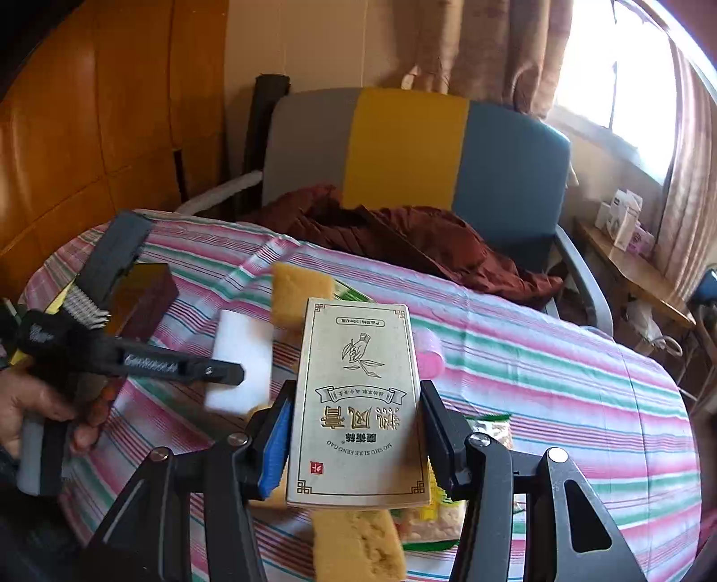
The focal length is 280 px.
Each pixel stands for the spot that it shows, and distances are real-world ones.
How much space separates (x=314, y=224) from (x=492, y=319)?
40.7 cm

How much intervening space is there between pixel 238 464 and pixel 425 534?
6.75 inches

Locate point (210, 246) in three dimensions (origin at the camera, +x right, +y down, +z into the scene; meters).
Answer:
(-0.280, -0.128, 0.465)

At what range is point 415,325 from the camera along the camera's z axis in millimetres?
344

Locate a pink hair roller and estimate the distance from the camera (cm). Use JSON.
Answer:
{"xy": [429, 356], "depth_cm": 26.6}

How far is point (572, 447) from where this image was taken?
21.1 cm

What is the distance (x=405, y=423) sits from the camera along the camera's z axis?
0.098 metres

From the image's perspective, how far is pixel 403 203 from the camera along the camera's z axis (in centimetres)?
85.5

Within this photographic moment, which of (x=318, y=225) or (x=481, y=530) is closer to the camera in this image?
(x=481, y=530)

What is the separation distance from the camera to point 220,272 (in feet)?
1.313

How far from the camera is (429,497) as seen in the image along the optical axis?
0.080m

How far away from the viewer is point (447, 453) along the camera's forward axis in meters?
0.071

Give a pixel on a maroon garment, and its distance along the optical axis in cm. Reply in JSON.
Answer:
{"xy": [402, 237], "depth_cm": 50.0}

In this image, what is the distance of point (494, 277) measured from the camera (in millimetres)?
466

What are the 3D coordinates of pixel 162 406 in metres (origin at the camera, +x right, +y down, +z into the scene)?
(-0.201, 0.096, 0.222)

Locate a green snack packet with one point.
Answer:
(489, 430)

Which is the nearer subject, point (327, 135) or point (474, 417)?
point (474, 417)

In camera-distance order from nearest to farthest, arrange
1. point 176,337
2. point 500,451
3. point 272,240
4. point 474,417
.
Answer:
point 500,451 < point 474,417 < point 176,337 < point 272,240

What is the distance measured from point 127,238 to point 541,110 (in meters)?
1.145

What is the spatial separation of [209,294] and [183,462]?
34.6 cm
